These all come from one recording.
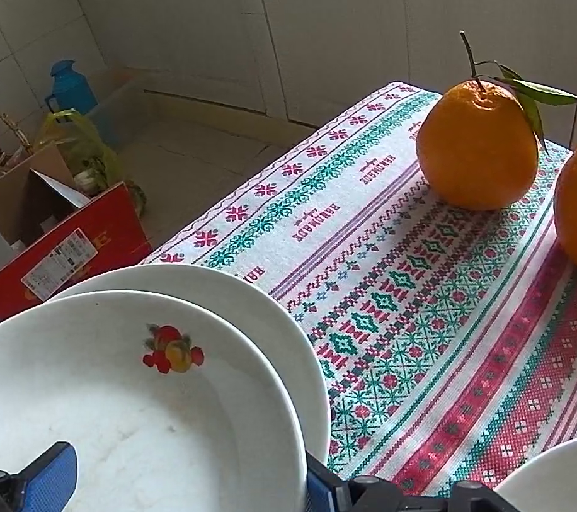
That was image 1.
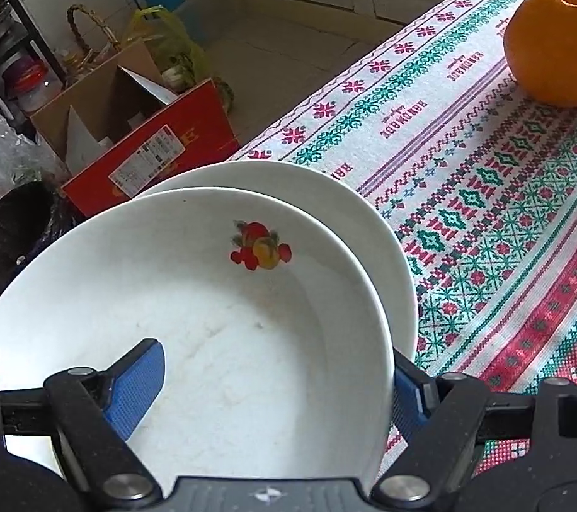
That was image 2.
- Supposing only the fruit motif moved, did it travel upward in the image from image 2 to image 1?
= no
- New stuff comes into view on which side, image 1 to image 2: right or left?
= left
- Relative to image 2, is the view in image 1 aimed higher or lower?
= higher
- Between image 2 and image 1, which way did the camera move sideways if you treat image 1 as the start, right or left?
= left
